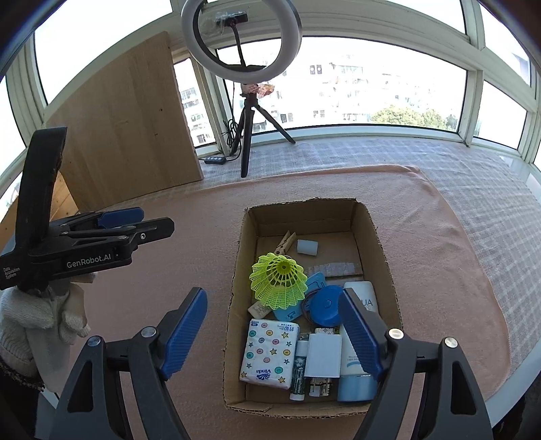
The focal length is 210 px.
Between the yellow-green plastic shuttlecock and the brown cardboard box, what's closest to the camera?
The yellow-green plastic shuttlecock.
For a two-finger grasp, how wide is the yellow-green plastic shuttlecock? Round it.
Around 0.06 m.
